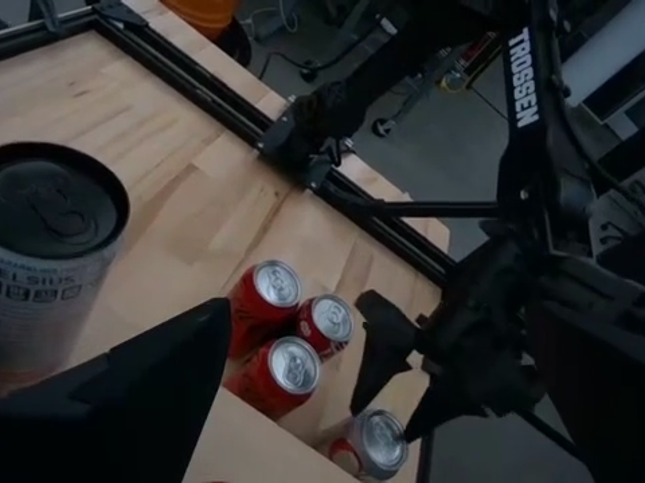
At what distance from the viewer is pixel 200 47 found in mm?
807

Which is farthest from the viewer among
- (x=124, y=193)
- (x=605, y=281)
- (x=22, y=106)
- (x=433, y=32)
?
(x=22, y=106)

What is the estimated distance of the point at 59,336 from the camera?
8.08 inches

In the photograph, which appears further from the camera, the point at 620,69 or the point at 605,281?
the point at 620,69

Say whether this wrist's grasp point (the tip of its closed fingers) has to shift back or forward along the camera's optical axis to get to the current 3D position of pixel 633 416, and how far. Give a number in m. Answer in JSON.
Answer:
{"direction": "back", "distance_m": 0.038}

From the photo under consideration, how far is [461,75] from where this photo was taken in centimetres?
384.1

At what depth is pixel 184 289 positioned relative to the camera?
518 millimetres

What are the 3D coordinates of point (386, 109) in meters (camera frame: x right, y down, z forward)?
(0.442, -0.912, 2.985)

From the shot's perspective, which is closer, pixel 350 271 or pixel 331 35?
pixel 350 271

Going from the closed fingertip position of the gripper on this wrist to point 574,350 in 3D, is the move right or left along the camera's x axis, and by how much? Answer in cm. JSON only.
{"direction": "right", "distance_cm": 3.6}

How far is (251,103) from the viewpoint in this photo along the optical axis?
0.771 m

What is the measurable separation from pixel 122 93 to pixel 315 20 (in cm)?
302.3

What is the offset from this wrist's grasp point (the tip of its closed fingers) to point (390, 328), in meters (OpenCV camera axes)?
(0.039, 0.049, 0.234)

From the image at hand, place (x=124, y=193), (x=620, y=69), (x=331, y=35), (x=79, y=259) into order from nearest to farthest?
(x=79, y=259), (x=124, y=193), (x=331, y=35), (x=620, y=69)

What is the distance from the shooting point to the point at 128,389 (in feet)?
0.214

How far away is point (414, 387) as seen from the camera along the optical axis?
24.65 inches

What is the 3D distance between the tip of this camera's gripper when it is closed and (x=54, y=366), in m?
0.209

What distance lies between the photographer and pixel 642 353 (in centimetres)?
7.2

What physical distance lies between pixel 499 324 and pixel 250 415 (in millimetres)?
210

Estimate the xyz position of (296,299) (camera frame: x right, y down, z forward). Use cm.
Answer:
(-2.6, 5.9, 44.3)

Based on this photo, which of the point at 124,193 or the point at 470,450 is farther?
the point at 470,450

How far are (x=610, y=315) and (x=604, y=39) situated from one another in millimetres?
5364

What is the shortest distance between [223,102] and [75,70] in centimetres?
21.5

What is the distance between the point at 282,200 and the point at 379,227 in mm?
187

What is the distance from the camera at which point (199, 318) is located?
3.61 inches

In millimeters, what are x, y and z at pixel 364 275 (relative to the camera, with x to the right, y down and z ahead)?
(69, 56, 705)

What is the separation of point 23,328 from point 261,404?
0.241 metres
